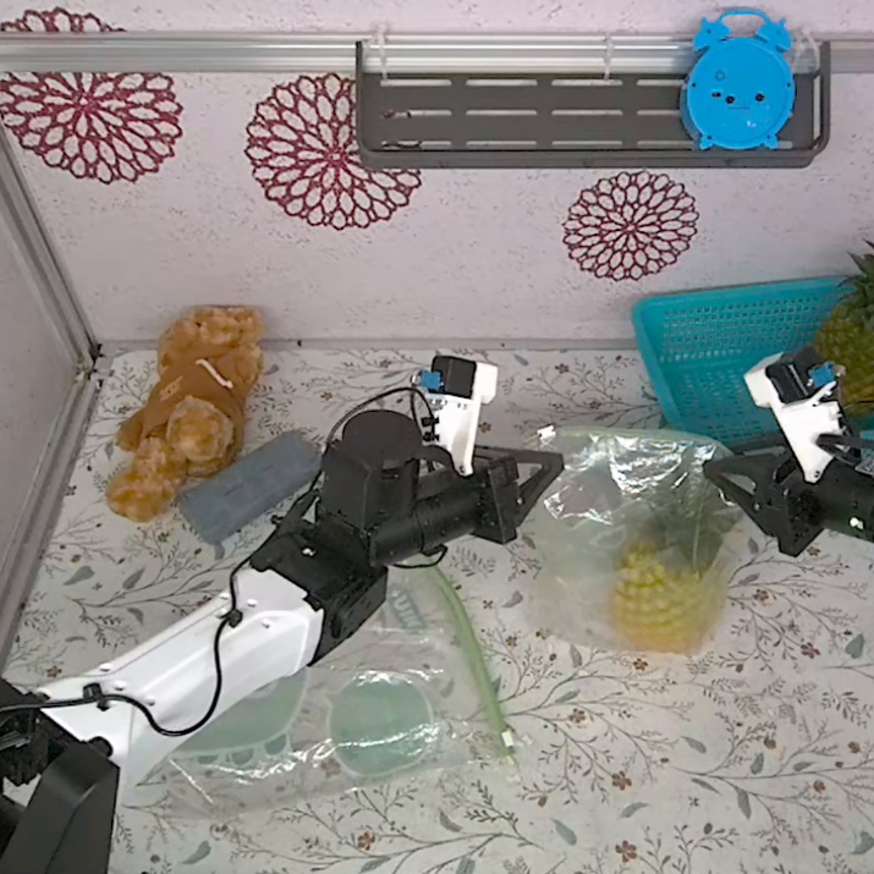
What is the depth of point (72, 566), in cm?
102.2
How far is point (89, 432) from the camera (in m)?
1.161
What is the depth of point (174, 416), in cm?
95.8
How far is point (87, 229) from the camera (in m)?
1.130
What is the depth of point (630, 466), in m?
0.768
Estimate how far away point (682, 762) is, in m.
0.881
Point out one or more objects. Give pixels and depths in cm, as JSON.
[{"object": "clear zip-top bag green seal", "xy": [421, 692], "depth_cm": 91.8}, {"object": "grey glasses case", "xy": [227, 500], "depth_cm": 103.8}, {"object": "blue alarm clock", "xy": [740, 81], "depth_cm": 90.4}, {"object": "tan teddy bear", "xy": [186, 428], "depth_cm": 94.6}]
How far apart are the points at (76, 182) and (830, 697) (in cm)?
101.6
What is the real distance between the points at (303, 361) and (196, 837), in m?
0.615
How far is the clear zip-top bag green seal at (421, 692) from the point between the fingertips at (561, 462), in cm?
30.1
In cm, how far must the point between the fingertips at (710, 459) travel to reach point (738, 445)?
2.6
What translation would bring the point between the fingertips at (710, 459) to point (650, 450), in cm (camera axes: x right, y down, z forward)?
-4.8, -0.7, 0.7
